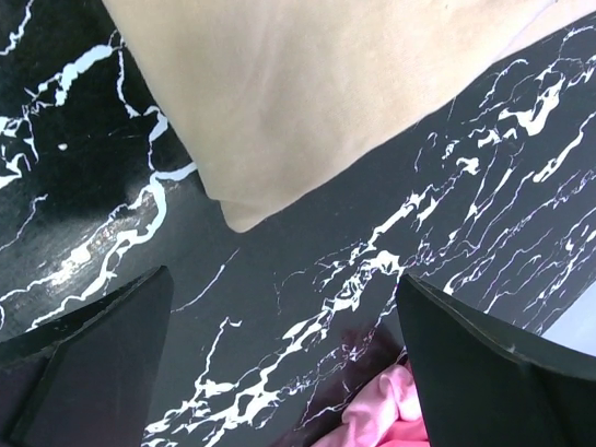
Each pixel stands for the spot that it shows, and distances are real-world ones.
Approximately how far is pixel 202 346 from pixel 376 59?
157 millimetres

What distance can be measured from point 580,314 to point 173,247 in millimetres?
463

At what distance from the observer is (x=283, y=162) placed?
0.174 meters

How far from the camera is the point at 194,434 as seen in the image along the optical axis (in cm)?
24.0

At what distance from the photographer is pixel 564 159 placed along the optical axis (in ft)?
1.029

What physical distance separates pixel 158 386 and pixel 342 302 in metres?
0.112

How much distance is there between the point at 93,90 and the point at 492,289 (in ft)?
1.030

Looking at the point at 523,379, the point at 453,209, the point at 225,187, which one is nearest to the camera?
the point at 523,379

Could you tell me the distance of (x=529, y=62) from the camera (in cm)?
25.0

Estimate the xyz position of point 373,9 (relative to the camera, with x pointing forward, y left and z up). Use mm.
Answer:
(162, -28, 81)

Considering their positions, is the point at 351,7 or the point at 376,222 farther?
the point at 376,222

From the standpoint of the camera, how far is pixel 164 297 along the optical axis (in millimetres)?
140

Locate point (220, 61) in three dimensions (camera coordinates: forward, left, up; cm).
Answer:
(14.8, 2.7, 5.6)

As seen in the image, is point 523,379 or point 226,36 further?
point 226,36

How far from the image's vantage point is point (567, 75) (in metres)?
0.273

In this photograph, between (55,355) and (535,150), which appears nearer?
(55,355)

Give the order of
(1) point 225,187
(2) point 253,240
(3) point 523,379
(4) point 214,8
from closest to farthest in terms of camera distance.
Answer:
(3) point 523,379 < (4) point 214,8 < (1) point 225,187 < (2) point 253,240

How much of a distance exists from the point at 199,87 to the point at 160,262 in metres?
0.077

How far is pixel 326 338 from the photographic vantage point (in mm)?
263

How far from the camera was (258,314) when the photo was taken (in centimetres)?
22.5

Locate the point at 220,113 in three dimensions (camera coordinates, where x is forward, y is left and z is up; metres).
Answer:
(0.156, 0.028, 0.040)

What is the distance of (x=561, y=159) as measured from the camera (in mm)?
312

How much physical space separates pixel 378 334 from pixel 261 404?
0.090 metres
